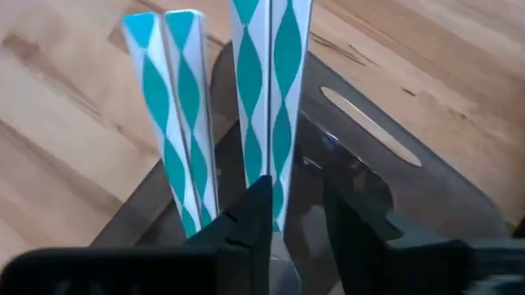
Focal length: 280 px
<question>With sorted(objs, key=lambda o: o.x), would the teal-and-white diamond-patterned handle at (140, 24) appear after or before a detection at the image's centre column?</question>
<answer>Before.</answer>
<question>Gust hitting the teal-and-white diamond-patterned handle on its centre-facing side: would it move right or left in the photo?</question>
<answer>Left.</answer>
